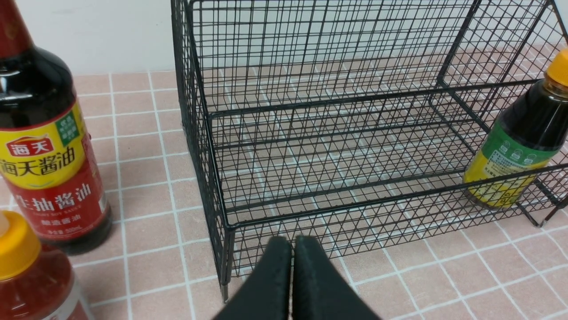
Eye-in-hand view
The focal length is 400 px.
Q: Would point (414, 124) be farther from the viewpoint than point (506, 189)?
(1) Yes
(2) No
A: 1
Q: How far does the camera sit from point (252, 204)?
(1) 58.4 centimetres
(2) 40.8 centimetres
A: 2
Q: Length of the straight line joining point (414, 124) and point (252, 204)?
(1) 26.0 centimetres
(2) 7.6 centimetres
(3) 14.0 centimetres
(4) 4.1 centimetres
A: 1
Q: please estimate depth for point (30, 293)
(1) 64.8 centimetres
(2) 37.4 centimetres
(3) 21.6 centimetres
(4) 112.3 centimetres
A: 3
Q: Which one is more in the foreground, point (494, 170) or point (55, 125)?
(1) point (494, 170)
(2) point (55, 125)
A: 2
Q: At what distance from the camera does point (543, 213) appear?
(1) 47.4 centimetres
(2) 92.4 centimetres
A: 1
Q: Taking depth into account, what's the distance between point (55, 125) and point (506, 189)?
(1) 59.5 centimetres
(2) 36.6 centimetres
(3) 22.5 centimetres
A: 2
